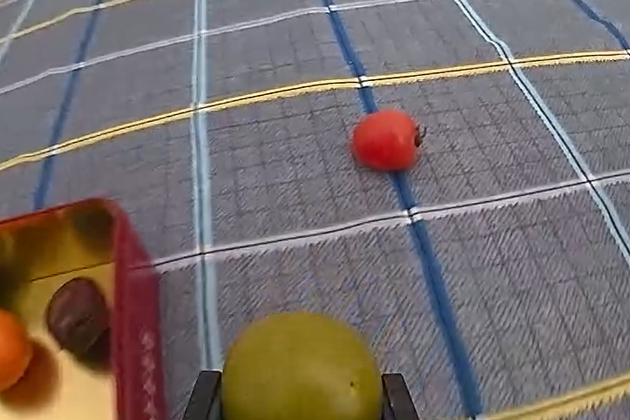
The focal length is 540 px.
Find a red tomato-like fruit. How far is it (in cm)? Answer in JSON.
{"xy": [384, 138], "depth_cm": 25.8}
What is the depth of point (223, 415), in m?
0.11
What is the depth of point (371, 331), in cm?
22.2
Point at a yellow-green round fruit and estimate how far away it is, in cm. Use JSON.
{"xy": [302, 382], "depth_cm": 9.9}
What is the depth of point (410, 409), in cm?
9.8
